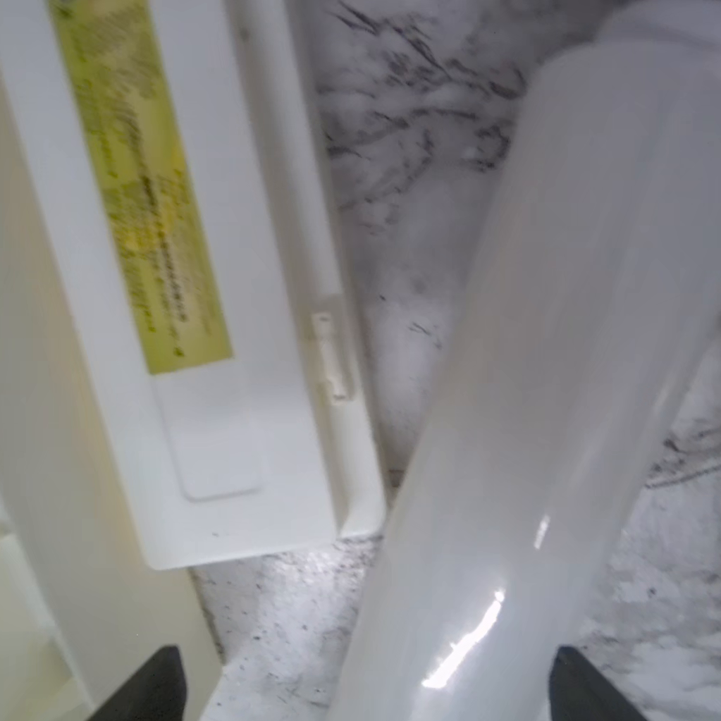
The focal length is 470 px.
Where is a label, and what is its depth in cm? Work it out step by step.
Location: (107, 42)
Edge pixels: (100, 188), (186, 167)
Size in the image = √((186 - 100)² + (188 - 167)²) = 89 px
Actual size ≈ 2.7 cm
Distance = focal length · actual size / size in the image = 470 · 2.7 / 89 = 14.3 cm
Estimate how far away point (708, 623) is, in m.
0.18
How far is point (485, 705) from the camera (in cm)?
13.0
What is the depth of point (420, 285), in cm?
16.8
